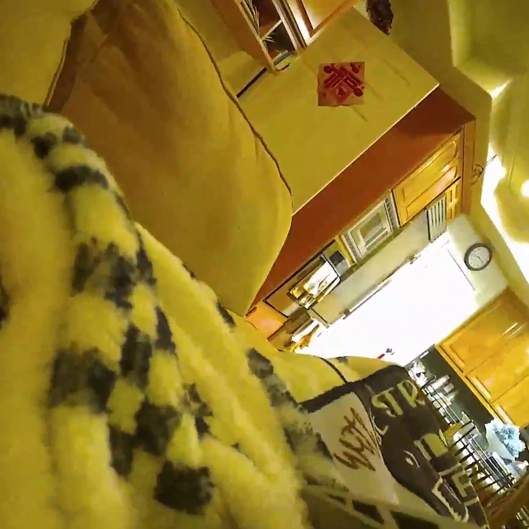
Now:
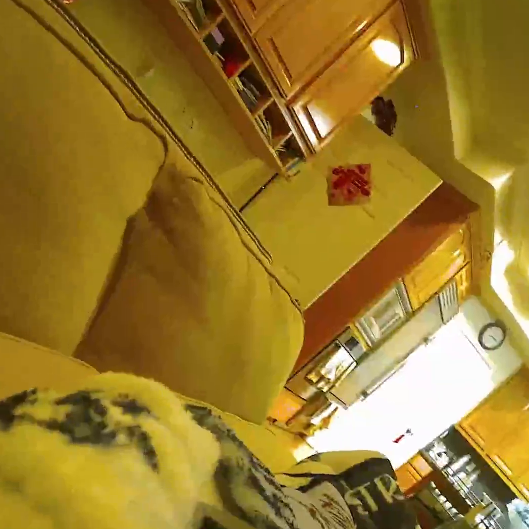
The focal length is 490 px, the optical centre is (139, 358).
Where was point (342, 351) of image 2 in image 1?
[327, 265]
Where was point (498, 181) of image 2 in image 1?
[495, 91]
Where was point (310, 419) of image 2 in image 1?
[291, 337]
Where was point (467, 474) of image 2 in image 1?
[445, 394]
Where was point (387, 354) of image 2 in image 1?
[372, 271]
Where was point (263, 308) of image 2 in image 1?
[249, 172]
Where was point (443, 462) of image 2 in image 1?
[422, 381]
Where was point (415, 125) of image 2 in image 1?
[412, 26]
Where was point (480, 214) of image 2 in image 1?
[474, 125]
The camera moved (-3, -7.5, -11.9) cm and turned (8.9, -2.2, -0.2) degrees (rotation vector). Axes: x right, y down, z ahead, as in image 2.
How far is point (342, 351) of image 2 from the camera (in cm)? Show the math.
In image 1: (327, 265)
Lens distortion: small
Without the rotation = (327, 265) rotated by (-8.9, 2.2, 0.2) degrees = (346, 342)
Disparity in y = 342 - 351 = -9 px, too small to triangulate
Depth by eye: about 391.1 cm
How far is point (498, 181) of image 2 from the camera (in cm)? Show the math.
In image 1: (495, 91)
Lens distortion: too large to triangulate
Depth by eye: about 299.9 cm
